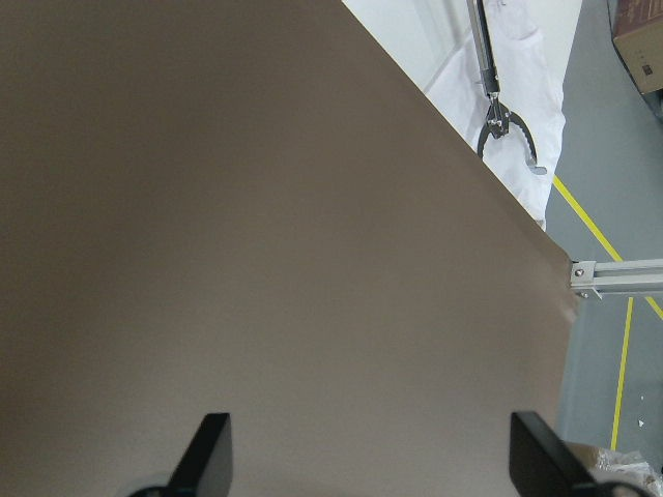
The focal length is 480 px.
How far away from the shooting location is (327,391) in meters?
0.282

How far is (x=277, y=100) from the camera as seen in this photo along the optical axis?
0.902ft

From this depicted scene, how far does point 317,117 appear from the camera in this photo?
0.293 meters

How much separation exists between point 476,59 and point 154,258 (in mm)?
390

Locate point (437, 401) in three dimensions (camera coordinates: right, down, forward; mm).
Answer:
(76, 112, 349)

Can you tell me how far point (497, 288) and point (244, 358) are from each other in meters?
0.246

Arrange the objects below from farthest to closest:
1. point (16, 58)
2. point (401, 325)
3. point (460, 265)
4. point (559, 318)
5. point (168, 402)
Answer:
point (559, 318), point (460, 265), point (401, 325), point (168, 402), point (16, 58)

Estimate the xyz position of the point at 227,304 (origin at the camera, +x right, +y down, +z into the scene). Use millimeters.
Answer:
(-54, 30, 246)

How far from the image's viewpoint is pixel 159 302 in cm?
22.5

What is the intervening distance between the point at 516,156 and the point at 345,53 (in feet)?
0.896

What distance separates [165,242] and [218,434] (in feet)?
0.418

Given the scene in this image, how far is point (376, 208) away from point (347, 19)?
12.5 cm

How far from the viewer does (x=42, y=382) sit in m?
0.193

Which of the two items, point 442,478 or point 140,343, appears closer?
point 140,343

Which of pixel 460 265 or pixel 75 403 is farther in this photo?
pixel 460 265

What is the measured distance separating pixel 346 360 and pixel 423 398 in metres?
0.080

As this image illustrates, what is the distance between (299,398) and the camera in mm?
270

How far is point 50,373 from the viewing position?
195 mm

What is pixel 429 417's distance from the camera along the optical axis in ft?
1.121

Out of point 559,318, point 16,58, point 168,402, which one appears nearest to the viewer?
point 16,58

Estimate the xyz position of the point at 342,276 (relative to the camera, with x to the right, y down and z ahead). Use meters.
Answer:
(0.006, 0.019, 0.297)

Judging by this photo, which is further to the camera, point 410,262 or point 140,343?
point 410,262

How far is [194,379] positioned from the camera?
0.232m
